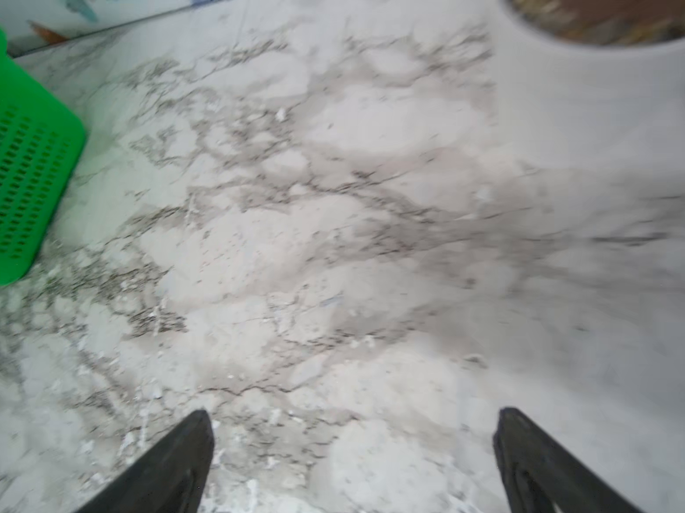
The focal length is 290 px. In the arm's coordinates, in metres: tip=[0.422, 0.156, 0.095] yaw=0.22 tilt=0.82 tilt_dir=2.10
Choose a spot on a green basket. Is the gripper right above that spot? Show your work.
Green basket: at (9, 145)
Where the gripper would land: (392, 398)
Offset right in the picture ≈ -0.350 m
Offset up in the picture ≈ 0.199 m
Picture right, in the arm's axes = (cos(yaw), sin(yaw)) = (cos(0.22), sin(0.22)) = (0.976, 0.218)
Picture up, in the arm's axes = (-sin(yaw), cos(yaw)) = (-0.218, 0.976)
Move = offset right × picture right + offset up × picture up = -0.350 × (0.976, 0.218) + 0.199 × (-0.218, 0.976) = (-0.385, 0.118) m
New position = tip + move = (0.422, 0.156) + (-0.385, 0.118) = (0.037, 0.274) m
Distance to move = √((-0.385)² + 0.118²) = 0.403 m
Lined up (within 0.02 m)? 0.403 ≥ 0.02, so no
